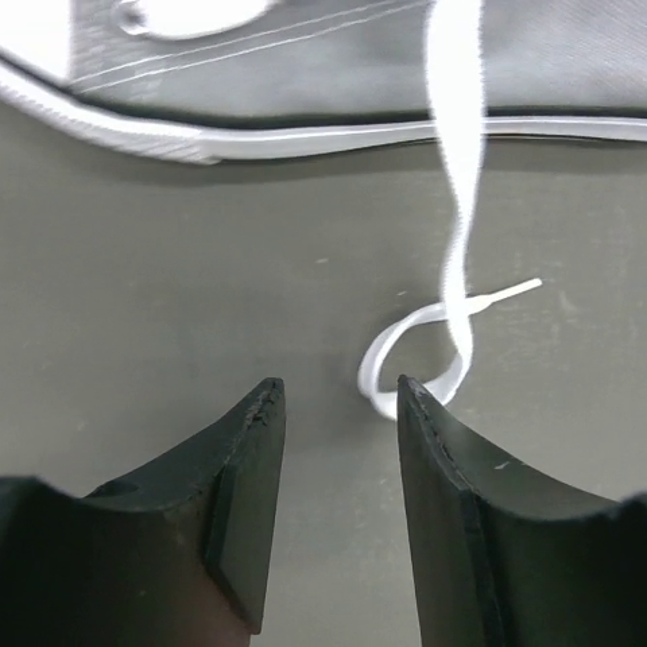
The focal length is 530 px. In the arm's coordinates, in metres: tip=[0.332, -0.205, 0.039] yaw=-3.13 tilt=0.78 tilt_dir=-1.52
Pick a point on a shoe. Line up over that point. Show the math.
Shoe: at (169, 80)
Going straight down, the gripper lands at: (343, 375)
Offset right in the image ≈ -0.043 m
Offset up in the image ≈ 0.083 m
Image right, in the arm's axes = (cos(yaw), sin(yaw)) = (cos(-3.13), sin(-3.13)) = (-1.000, -0.012)
Image up, in the arm's axes = (-sin(yaw), cos(yaw)) = (0.012, -1.000)
Move = offset right · image right + offset up · image up = -0.043 · (-1.000, -0.012) + 0.083 · (0.012, -1.000) = (0.044, -0.082) m
Target = tip + move = (0.332, -0.205) + (0.044, -0.082) = (0.376, -0.287) m
Length of the move = √(0.044² + (-0.082)²) = 0.093 m
Lined up already (within 0.02 m)? 0.093 ≥ 0.02, so no
